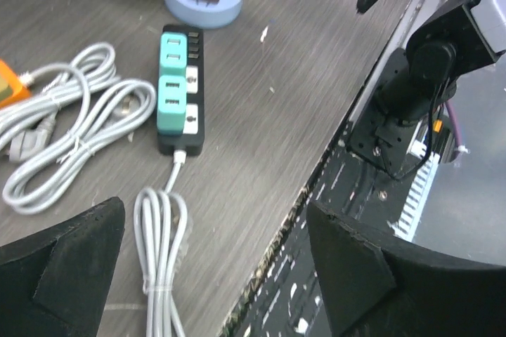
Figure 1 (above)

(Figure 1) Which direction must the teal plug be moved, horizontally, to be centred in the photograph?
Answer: right
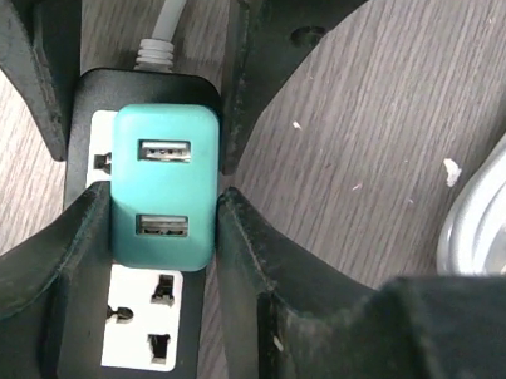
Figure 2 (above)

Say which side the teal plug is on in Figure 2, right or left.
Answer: left
